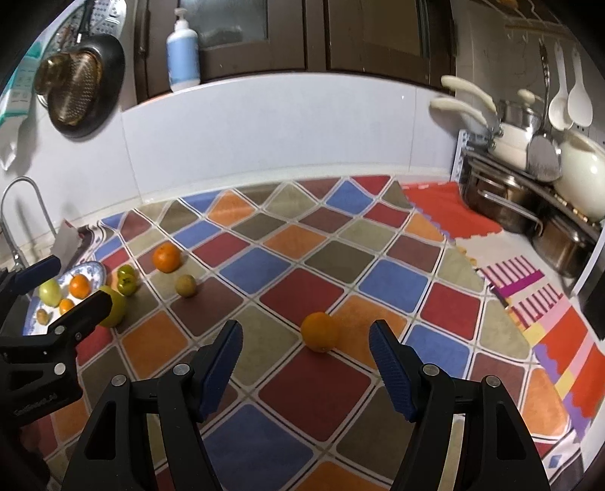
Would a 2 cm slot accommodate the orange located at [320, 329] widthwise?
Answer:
No
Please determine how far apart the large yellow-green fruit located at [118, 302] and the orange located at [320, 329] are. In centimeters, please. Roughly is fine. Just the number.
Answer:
23
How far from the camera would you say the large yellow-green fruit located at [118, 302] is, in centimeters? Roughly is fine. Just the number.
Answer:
20
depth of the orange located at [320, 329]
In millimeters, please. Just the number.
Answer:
186
